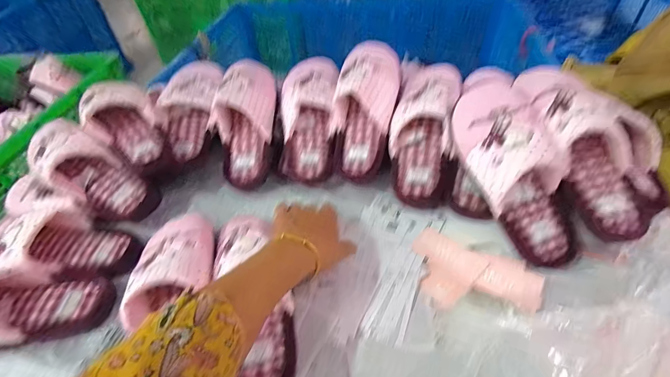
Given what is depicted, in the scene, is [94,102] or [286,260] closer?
[286,260]

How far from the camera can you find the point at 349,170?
573mm

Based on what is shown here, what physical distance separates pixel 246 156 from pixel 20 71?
37.03 inches

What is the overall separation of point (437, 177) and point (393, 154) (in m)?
0.079

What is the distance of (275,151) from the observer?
0.625 metres

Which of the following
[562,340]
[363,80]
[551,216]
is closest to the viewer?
[562,340]

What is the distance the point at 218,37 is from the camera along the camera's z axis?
3.826 feet

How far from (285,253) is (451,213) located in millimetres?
285

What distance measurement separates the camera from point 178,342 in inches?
10.44

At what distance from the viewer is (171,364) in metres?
0.254

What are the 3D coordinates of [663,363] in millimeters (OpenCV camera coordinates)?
(318, 169, 337)

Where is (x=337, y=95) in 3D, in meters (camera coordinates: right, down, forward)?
(0.004, -0.149, 0.560)

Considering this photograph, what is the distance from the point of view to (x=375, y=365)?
385mm

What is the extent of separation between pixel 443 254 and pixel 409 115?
21.1 cm

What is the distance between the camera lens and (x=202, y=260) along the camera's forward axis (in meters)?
0.435

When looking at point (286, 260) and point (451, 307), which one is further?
point (451, 307)

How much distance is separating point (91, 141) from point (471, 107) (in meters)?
0.582

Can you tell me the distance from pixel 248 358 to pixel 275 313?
0.186ft

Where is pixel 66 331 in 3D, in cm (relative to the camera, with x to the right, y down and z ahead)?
(-33.4, 17.8, 43.4)

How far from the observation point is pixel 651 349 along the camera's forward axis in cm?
34.2

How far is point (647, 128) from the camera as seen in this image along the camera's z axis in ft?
1.718

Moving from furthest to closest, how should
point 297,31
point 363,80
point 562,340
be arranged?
point 297,31, point 363,80, point 562,340

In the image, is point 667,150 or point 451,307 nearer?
point 451,307
